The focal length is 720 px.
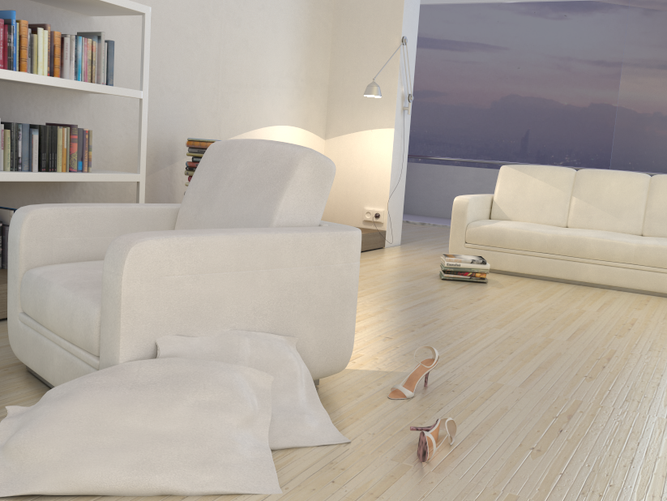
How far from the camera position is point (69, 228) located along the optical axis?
2.58m

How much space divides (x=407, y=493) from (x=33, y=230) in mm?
1557

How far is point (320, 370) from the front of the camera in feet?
7.96

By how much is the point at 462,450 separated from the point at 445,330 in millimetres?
1488

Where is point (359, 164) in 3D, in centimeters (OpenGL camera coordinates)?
(24, 80, -664)

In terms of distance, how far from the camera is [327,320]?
7.86 ft

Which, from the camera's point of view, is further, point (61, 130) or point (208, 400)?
point (61, 130)

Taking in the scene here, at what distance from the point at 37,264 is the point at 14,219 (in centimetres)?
18

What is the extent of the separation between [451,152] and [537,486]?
11.7m

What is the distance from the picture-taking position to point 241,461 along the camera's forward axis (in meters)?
1.80

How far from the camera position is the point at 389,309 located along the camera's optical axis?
13.0 ft

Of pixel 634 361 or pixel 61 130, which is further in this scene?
pixel 61 130

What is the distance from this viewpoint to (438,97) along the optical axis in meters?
13.0

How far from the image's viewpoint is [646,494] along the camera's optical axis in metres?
1.87

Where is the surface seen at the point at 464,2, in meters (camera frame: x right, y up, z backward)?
(1.59, 3.00, -8.64)

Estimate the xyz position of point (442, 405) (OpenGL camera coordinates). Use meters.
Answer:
(0.38, -0.53, -2.45)

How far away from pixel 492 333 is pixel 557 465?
5.10 feet

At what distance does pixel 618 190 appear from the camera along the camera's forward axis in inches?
220

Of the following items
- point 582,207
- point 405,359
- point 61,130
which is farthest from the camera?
point 582,207

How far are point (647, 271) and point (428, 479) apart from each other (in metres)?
3.69

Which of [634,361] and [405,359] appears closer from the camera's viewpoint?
[405,359]

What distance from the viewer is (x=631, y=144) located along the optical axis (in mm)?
7864

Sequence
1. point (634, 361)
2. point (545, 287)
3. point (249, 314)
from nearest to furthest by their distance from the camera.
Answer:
point (249, 314), point (634, 361), point (545, 287)
